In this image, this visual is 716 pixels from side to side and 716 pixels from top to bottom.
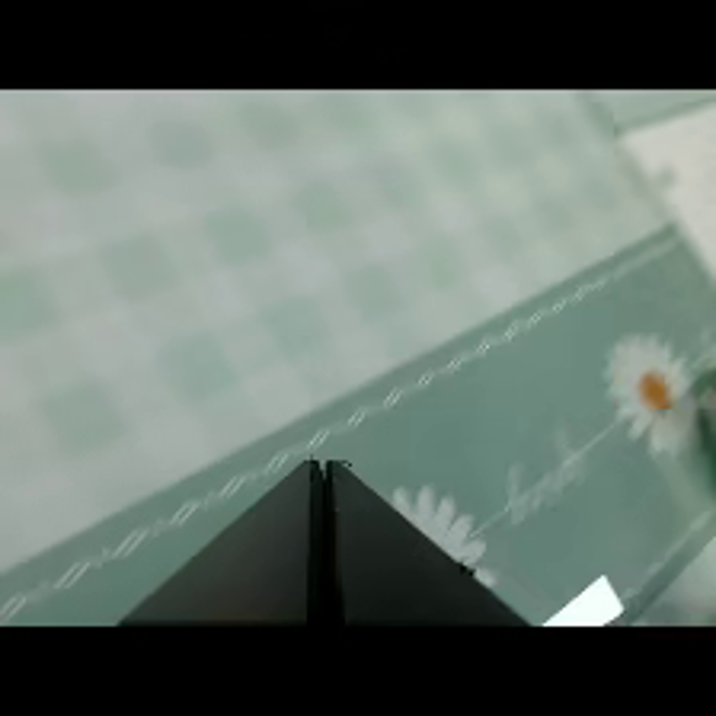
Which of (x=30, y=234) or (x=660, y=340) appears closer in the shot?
(x=30, y=234)

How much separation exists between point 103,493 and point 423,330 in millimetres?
273

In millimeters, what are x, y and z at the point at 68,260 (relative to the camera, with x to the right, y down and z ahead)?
(-161, -67, 466)

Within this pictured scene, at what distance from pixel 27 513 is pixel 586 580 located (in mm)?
408

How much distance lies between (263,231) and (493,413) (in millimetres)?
223

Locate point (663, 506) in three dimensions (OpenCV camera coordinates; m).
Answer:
(0.281, 0.116, 0.656)

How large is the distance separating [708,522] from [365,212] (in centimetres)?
40.8

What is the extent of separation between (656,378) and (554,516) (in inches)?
8.09

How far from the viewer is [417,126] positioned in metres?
0.669

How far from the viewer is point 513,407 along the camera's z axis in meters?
0.606

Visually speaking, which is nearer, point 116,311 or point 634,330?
point 116,311

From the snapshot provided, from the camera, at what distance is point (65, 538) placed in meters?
0.410

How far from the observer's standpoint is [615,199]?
0.778 m

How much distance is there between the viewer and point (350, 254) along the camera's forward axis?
57.9 centimetres

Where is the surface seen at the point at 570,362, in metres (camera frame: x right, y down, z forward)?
(0.203, -0.007, 0.659)

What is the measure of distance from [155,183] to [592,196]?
1.487ft

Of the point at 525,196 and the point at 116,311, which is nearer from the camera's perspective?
the point at 116,311

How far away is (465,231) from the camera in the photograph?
651 millimetres

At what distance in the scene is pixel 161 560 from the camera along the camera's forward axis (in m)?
0.431

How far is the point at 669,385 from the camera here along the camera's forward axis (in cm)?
71.8

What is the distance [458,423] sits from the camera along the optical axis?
572mm
